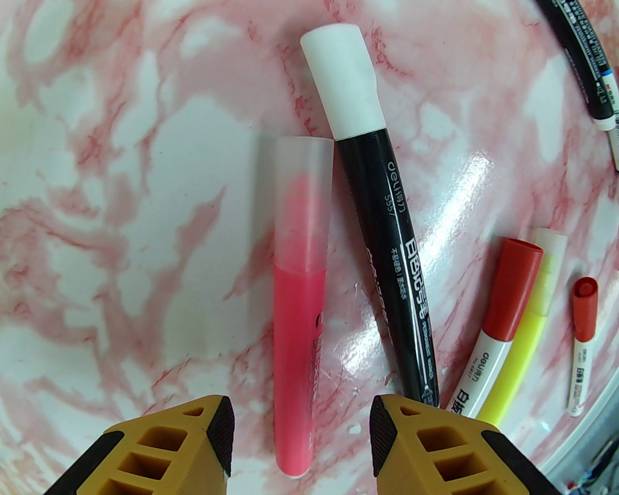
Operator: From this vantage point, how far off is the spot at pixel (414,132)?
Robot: 9.3 centimetres
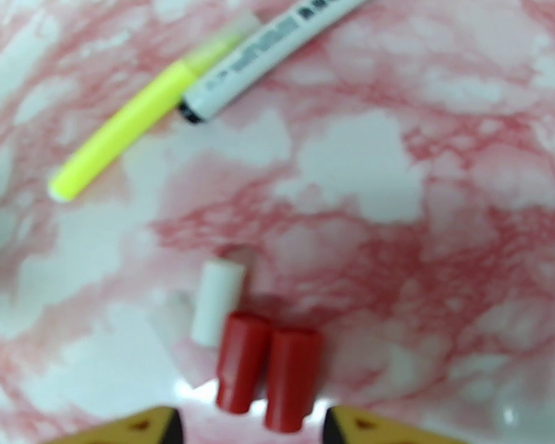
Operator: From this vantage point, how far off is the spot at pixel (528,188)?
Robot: 11.5 centimetres
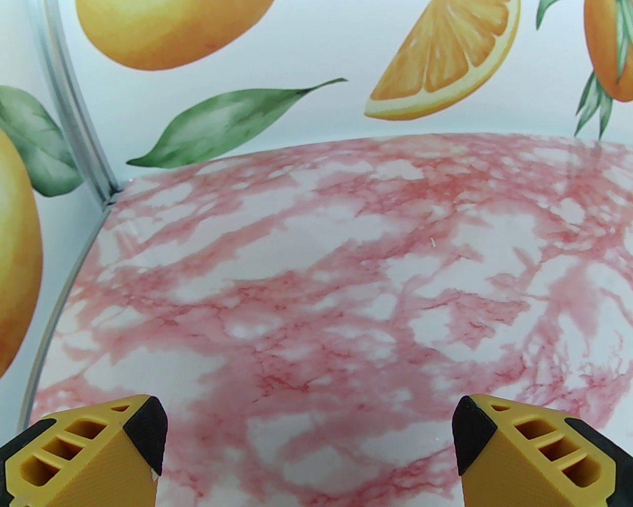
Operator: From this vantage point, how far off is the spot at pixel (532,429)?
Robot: 6.6 centimetres
